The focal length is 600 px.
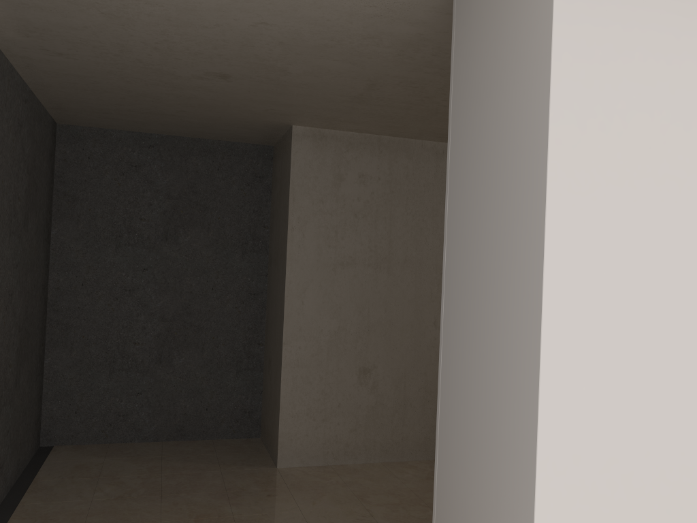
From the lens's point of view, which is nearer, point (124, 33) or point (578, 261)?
point (578, 261)

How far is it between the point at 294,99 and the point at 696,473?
2918 mm

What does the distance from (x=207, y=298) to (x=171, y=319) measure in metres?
0.33

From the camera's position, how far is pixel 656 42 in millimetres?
1689

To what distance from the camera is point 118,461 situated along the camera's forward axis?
4.37 meters

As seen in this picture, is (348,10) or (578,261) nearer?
(578,261)

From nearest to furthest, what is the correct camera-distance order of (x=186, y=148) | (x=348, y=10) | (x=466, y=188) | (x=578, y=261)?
(x=578, y=261)
(x=466, y=188)
(x=348, y=10)
(x=186, y=148)

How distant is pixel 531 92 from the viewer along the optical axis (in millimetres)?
1672

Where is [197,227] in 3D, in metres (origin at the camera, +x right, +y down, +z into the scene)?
(-1.25, -0.28, 5.00)

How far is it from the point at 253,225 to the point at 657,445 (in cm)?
392

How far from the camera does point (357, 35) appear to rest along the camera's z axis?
106 inches

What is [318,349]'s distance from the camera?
4470 millimetres

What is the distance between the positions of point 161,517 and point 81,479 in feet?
2.88

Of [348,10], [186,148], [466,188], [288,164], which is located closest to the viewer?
[466,188]

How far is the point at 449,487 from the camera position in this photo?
202cm

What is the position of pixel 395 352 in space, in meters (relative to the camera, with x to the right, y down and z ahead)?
(0.36, 0.70, 4.65)

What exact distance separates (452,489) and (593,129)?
1.21 metres

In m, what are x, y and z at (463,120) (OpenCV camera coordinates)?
(0.39, -0.48, 2.05)

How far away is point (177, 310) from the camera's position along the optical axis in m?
4.95

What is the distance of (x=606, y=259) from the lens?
164cm

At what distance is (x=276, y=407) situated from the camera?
4499 mm

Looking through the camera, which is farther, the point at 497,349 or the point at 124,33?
the point at 124,33

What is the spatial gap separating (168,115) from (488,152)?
3.04 metres
